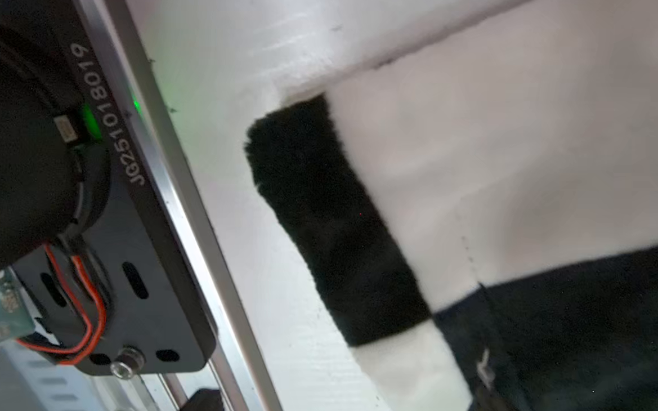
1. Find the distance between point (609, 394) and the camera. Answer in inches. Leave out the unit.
5.2
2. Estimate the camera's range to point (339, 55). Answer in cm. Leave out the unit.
10.8
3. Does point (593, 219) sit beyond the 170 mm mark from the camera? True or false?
false
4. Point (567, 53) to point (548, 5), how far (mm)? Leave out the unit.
12
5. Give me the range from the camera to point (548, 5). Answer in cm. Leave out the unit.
9.0
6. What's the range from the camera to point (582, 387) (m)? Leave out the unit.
0.132
